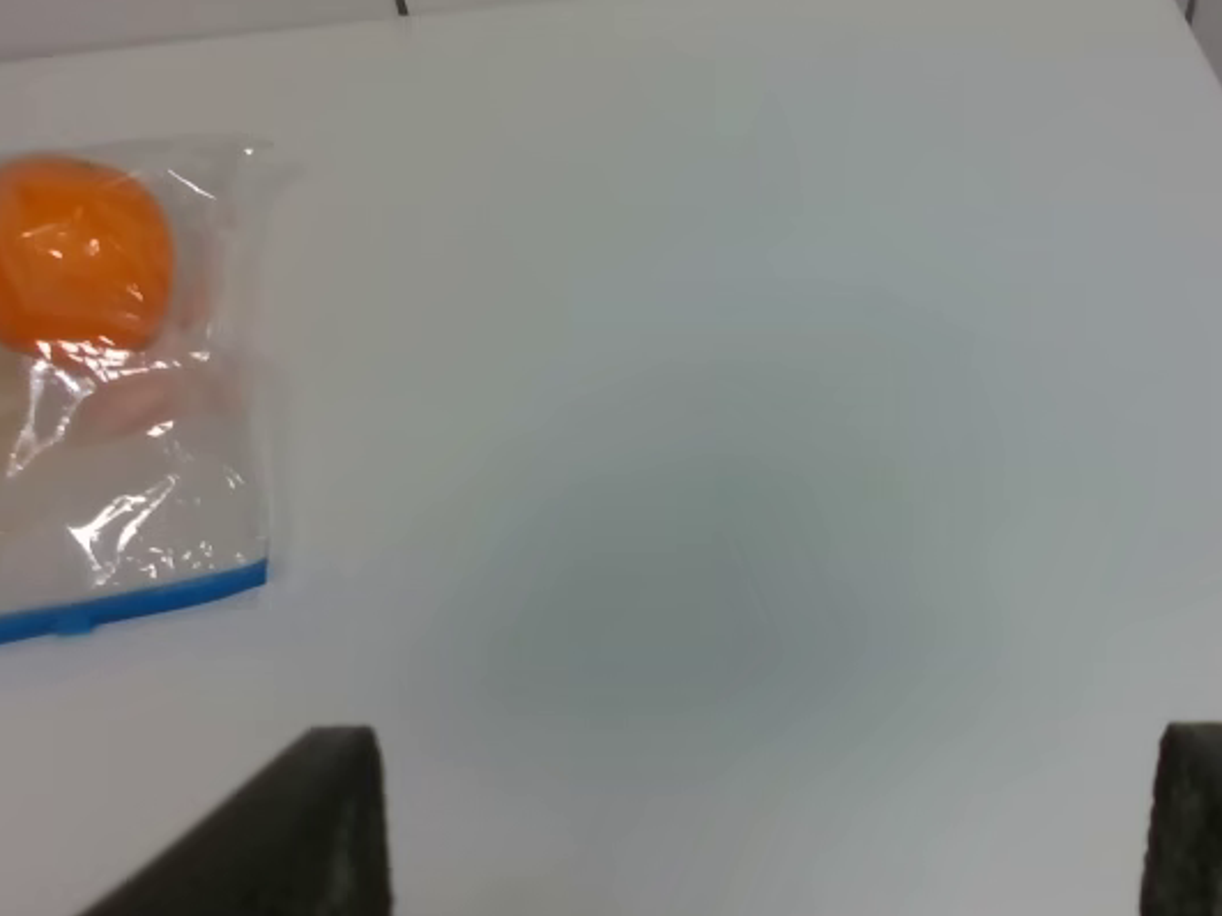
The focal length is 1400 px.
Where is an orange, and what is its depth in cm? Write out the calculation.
Position in the image: (74, 233)
Opposite edges: (77, 159), (77, 341)
Apparent size = 341 - 159 = 182 px
True size ≈ 6.8 cm
Depth = focal length * true size / apparent size = 1400 * 6.8 / 182 = 52.3 cm
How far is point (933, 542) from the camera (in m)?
0.469
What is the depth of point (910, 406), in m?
0.509
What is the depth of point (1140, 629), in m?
0.445
